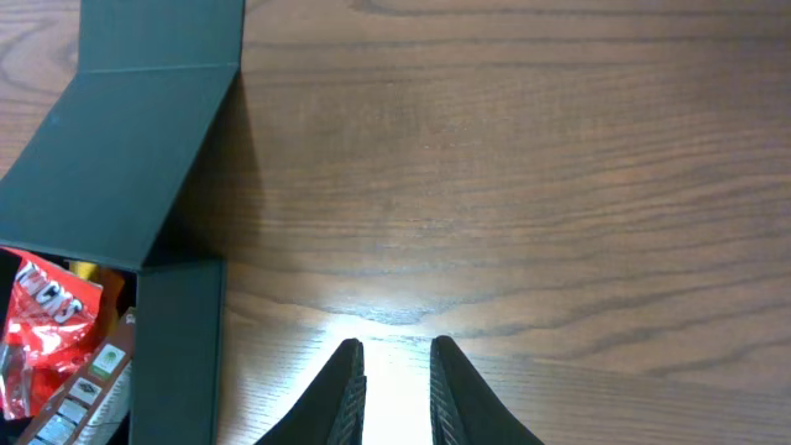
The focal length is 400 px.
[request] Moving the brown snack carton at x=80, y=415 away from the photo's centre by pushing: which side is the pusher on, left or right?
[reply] right
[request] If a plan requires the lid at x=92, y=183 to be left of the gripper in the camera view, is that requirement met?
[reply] yes
